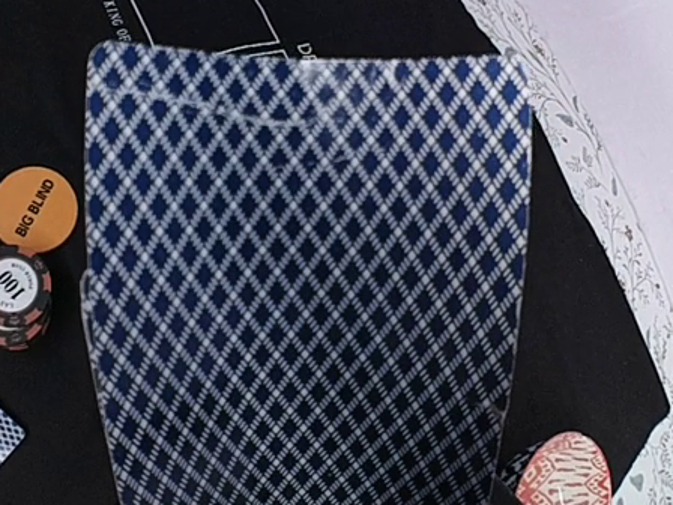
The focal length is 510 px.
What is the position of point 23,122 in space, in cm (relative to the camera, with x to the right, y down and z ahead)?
(-17.7, -7.1, 24.5)

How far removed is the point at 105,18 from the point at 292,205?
30.5cm

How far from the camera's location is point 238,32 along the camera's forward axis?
335 millimetres

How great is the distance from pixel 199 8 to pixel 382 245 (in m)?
0.327

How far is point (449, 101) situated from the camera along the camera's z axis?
0.202 ft

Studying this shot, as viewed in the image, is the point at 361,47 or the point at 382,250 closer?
the point at 382,250

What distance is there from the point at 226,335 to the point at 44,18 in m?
0.309

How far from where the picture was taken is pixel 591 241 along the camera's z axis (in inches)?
18.46

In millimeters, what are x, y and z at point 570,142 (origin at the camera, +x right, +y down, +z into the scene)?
(256, -115, 509)

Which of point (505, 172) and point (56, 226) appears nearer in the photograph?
point (505, 172)

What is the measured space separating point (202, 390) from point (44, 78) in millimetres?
277

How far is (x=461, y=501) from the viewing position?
0.071 meters

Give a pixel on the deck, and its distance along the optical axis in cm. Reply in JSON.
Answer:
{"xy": [307, 301], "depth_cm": 6.3}

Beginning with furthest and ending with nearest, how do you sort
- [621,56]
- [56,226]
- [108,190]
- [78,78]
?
[621,56]
[78,78]
[56,226]
[108,190]

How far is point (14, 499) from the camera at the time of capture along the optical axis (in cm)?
19.5

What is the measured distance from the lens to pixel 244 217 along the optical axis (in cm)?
6.0

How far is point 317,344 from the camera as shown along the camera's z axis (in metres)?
0.064

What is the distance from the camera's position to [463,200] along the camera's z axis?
0.064 meters
